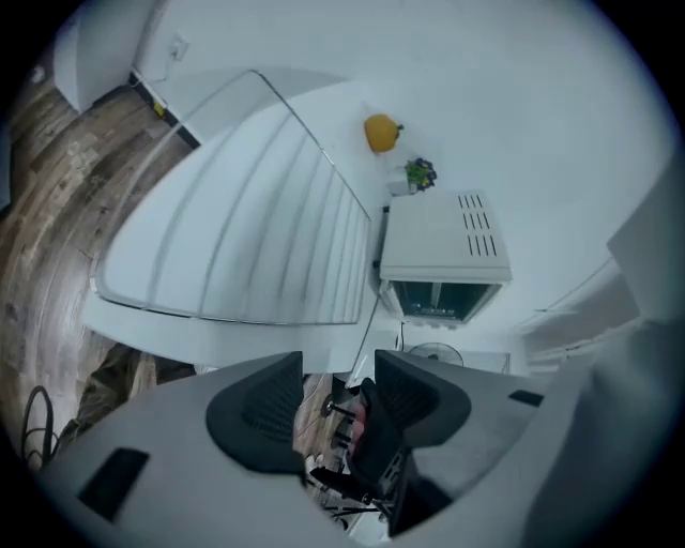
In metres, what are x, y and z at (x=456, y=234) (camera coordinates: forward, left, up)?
(0.283, -0.233, 0.081)

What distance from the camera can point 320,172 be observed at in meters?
0.18

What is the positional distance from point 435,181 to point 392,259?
37.2 cm

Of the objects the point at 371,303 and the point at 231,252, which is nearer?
the point at 231,252

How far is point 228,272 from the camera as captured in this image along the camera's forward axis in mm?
100

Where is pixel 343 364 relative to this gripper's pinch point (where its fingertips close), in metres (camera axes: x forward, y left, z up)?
(0.138, 0.005, -0.096)

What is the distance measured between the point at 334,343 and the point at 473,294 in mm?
386

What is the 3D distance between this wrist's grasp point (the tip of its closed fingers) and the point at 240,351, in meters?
0.09

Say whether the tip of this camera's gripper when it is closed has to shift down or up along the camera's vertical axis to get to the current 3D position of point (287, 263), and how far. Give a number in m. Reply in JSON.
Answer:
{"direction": "up", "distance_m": 0.064}

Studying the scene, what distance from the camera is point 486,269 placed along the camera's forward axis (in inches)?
8.97

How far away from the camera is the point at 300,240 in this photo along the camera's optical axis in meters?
0.16

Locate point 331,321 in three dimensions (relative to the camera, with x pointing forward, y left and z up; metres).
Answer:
(0.215, 0.014, -0.064)

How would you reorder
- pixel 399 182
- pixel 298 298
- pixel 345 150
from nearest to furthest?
pixel 298 298, pixel 345 150, pixel 399 182

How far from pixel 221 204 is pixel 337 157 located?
7.72 inches

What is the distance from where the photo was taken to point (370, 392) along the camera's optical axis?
0.587 ft

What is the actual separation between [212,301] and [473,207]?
1.519 ft

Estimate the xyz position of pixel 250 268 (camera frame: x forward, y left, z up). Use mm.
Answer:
(115, 70, 5)

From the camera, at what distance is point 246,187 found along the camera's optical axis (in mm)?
106

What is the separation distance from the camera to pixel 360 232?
0.29 metres

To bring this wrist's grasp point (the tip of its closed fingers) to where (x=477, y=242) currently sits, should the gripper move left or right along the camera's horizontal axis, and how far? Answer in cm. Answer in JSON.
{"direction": "right", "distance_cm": 25.4}

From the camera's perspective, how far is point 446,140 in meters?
0.34

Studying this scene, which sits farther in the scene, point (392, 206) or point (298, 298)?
point (392, 206)

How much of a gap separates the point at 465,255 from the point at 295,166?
30.9 centimetres

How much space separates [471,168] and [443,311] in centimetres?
49.4

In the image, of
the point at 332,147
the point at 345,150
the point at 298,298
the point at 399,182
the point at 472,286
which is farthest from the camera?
the point at 399,182

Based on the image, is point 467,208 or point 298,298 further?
point 467,208

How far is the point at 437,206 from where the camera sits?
0.34m
